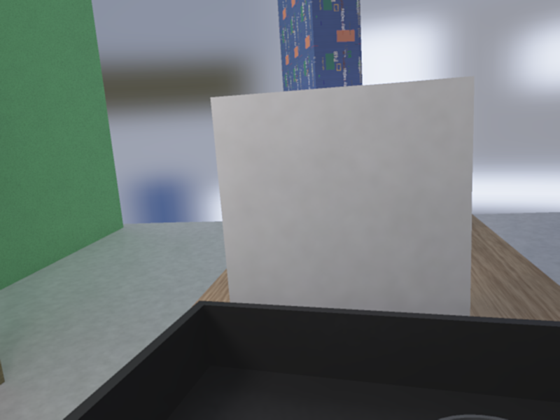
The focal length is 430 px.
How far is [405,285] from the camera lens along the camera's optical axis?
0.447m

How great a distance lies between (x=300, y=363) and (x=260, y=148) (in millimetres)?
227

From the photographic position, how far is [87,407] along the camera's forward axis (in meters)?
0.298

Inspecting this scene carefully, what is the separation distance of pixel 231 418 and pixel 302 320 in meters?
0.112

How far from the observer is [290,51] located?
551 millimetres

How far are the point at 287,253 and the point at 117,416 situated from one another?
0.217m

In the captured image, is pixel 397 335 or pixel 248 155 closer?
pixel 397 335

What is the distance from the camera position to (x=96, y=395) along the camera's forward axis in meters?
0.310

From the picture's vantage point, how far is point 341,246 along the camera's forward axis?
0.448 m

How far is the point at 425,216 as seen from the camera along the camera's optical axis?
1.411 ft

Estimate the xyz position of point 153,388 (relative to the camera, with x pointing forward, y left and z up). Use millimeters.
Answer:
(369, 109, -155)

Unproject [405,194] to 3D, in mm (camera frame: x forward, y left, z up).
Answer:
(428, -126, 15)

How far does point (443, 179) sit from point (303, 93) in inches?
6.40

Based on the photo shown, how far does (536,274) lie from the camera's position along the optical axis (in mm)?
678

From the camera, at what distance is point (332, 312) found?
1.377 ft

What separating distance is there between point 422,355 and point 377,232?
0.408ft

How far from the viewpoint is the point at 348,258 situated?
17.69 inches

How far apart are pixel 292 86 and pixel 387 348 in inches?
13.47

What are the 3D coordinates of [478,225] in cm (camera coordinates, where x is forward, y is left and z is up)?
(100.4, -46.8, -3.6)
